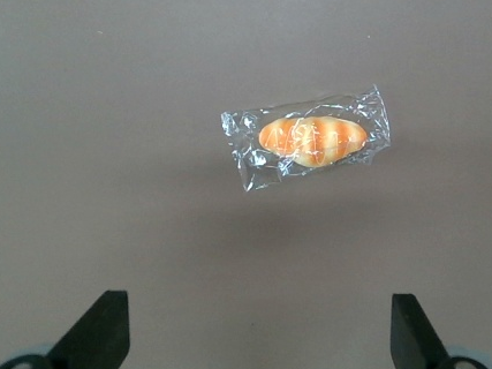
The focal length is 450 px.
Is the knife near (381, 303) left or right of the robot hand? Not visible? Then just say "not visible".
not visible
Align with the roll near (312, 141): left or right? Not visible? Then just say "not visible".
Right for the roll near (312, 141).
